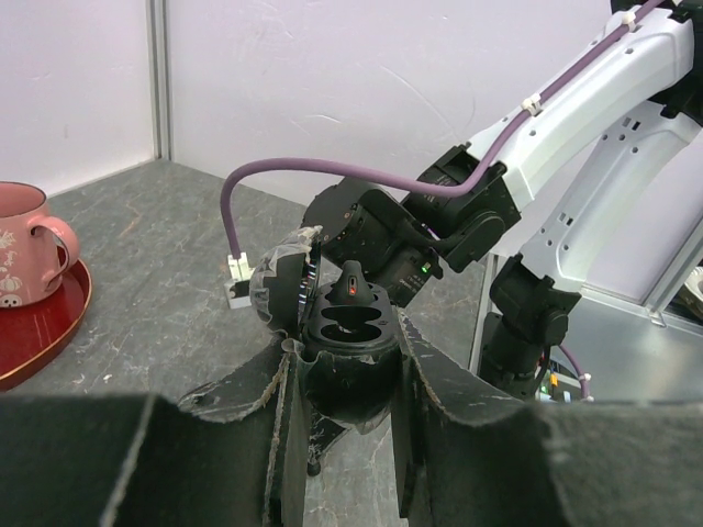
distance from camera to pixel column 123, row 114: 821 millimetres
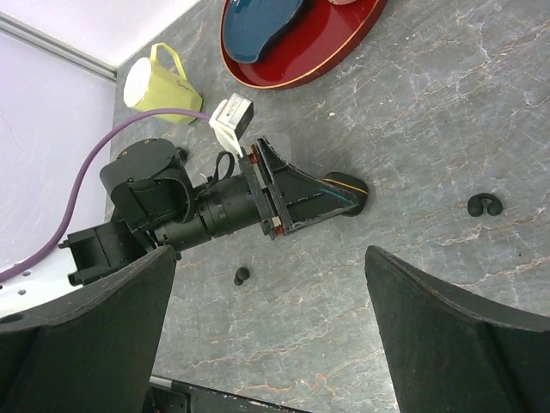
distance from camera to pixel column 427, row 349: 90 millimetres
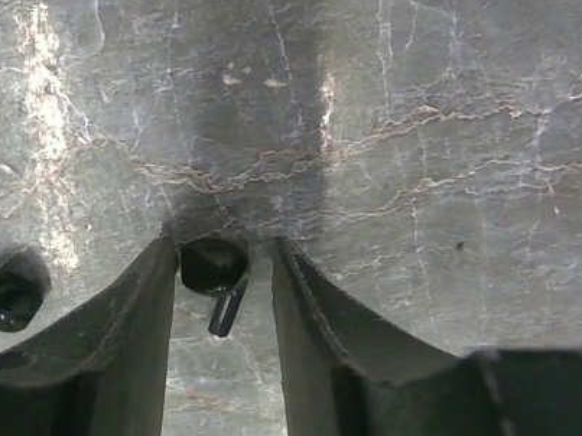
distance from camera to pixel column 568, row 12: 136 millimetres
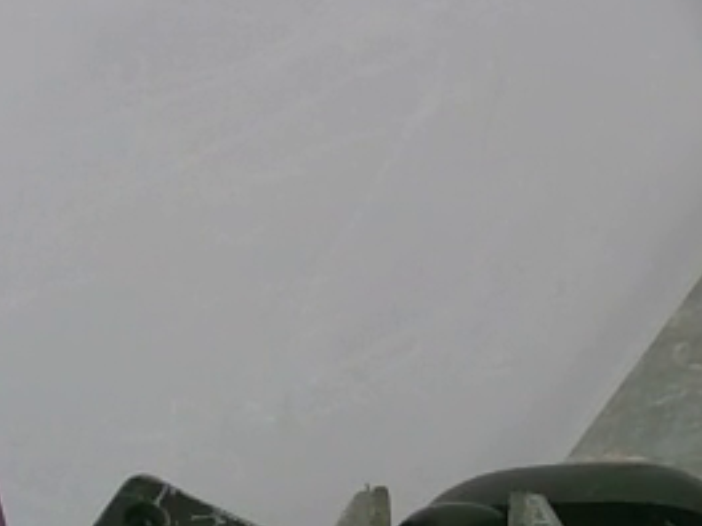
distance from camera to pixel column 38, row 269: 635 millimetres
